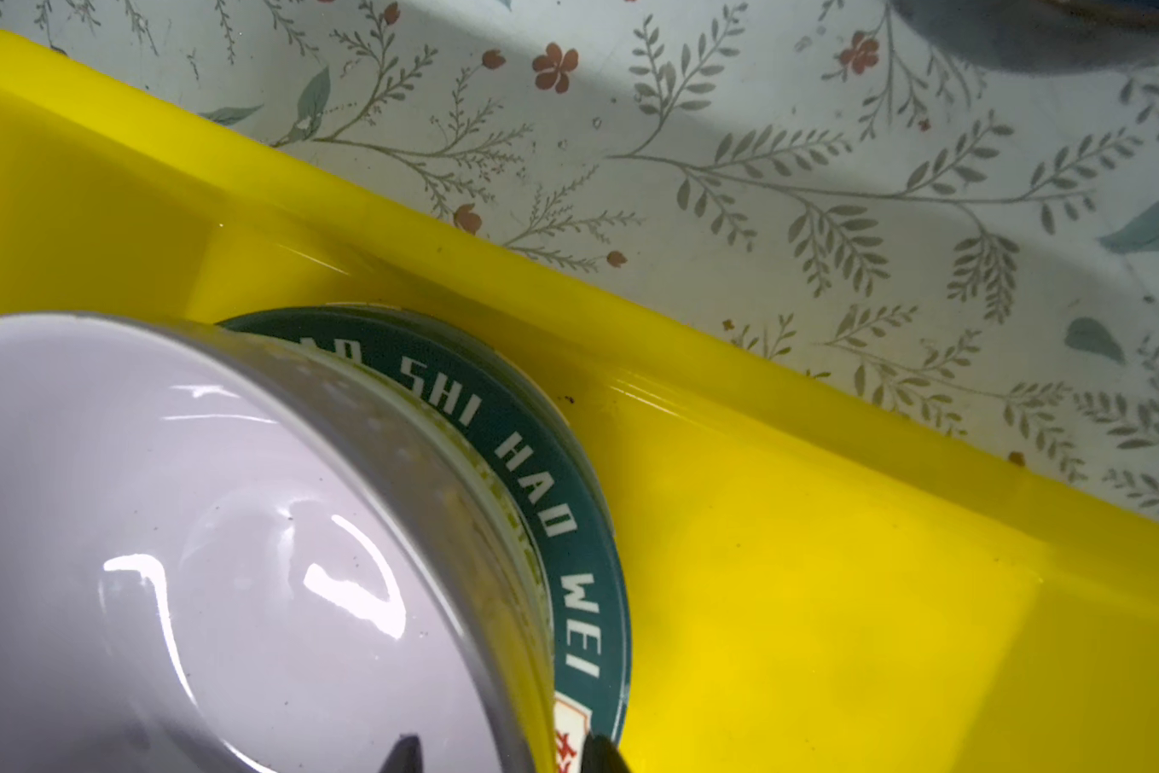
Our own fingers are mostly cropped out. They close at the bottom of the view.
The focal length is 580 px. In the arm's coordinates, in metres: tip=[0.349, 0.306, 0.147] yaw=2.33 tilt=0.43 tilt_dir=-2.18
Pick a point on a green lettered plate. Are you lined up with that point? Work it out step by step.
Green lettered plate: at (570, 511)
Spot straight below the gripper: (500, 769)
Error right in the image ≈ 0.013 m
Error up in the image ≈ 0.026 m
Image right, in the arm's axes = (cos(yaw), sin(yaw)) = (cos(2.33), sin(2.33)) = (-0.688, 0.725)
Image up, in the arm's axes = (-sin(yaw), cos(yaw)) = (-0.725, -0.688)
Move = error right · image right + error up · image up = 0.013 · (-0.688, 0.725) + 0.026 · (-0.725, -0.688) = (-0.028, -0.008) m
Goal = tip + move = (0.349, 0.306) + (-0.028, -0.008) = (0.321, 0.298) m
Length of the move = √((-0.028)² + (-0.008)²) = 0.029 m
Lined up (within 0.02 m)? 0.029 ≥ 0.02, so no
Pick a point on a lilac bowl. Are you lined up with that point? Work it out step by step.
Lilac bowl: at (118, 607)
Spot straight below the gripper: (500, 769)
Error right in the image ≈ -0.097 m
Error up in the image ≈ 0.011 m
Image right, in the arm's axes = (cos(yaw), sin(yaw)) = (cos(2.33), sin(2.33)) = (-0.688, 0.725)
Image up, in the arm's axes = (-sin(yaw), cos(yaw)) = (-0.725, -0.688)
Move = error right · image right + error up · image up = -0.097 · (-0.688, 0.725) + 0.011 · (-0.725, -0.688) = (0.059, -0.078) m
Goal = tip + move = (0.349, 0.306) + (0.059, -0.078) = (0.408, 0.228) m
Length of the move = √(0.059² + (-0.078)²) = 0.098 m
Lined up (within 0.02 m)? 0.098 ≥ 0.02, so no
